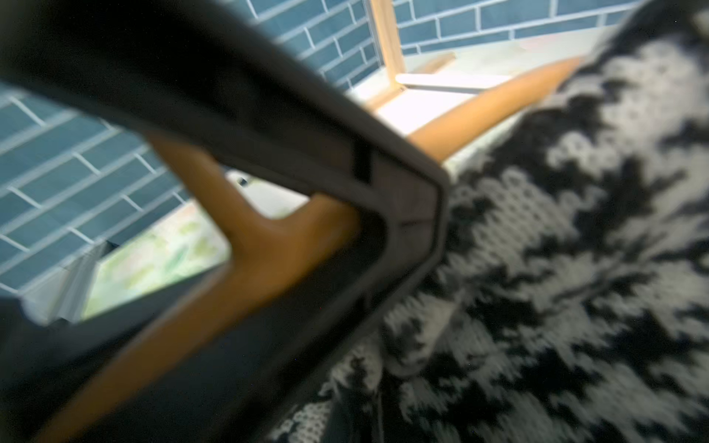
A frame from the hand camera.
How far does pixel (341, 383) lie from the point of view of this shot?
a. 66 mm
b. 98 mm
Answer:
a. 66 mm
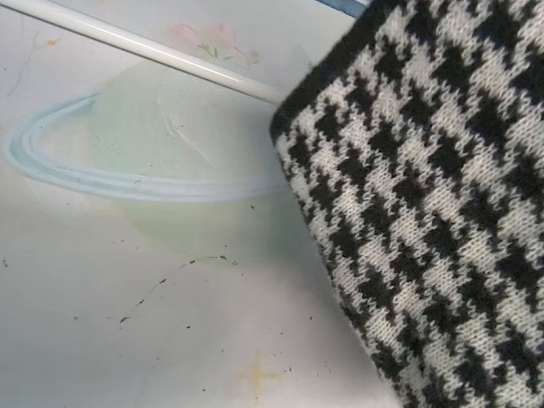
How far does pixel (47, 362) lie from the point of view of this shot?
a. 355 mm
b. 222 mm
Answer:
b. 222 mm
